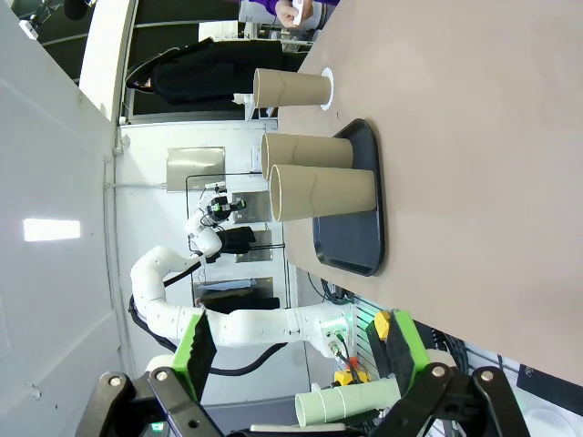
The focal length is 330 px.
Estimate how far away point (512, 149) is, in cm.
24.4
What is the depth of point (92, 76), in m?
3.40
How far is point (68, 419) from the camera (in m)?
1.93
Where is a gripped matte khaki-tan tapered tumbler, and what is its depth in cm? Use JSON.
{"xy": [302, 191], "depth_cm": 45.6}
